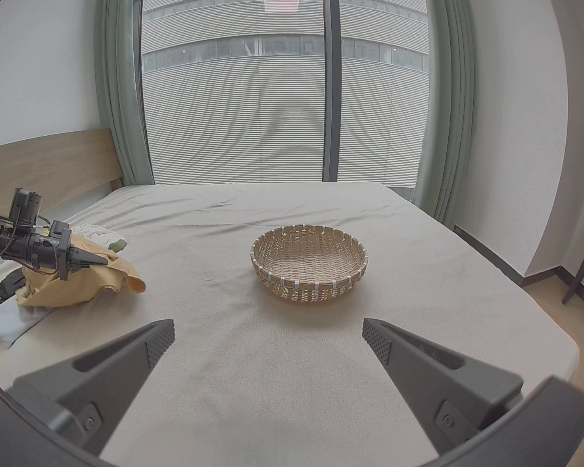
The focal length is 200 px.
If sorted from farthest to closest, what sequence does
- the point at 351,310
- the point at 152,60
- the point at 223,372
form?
the point at 152,60 > the point at 351,310 > the point at 223,372

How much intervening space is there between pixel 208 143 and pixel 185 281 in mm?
1195

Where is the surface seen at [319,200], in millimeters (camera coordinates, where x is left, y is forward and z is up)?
(-139, 1025, 162)

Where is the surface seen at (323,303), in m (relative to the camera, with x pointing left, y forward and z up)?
(-0.070, 0.433, -0.149)

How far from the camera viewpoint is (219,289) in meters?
0.465

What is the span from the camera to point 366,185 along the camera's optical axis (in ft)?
4.375

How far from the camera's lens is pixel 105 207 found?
2.903 feet

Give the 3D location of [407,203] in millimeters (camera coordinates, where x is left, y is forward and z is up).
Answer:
(-625, 1041, 152)

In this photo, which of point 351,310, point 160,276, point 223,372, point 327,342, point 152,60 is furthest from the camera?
point 152,60

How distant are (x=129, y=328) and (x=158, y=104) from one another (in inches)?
61.10

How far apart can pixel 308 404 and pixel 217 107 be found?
158.3 cm

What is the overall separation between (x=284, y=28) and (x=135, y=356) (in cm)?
171.7

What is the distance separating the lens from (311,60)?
44.81 inches

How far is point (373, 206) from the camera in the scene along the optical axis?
3.190ft

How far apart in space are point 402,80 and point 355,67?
0.349 meters

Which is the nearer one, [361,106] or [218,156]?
[361,106]

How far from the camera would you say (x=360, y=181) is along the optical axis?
1451 mm

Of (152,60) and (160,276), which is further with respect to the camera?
(152,60)

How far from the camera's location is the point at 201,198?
1.035 meters

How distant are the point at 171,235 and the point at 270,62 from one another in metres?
1.284

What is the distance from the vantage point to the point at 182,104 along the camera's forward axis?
1180 mm

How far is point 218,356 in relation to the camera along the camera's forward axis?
31.5 cm

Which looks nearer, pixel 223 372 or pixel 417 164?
pixel 223 372
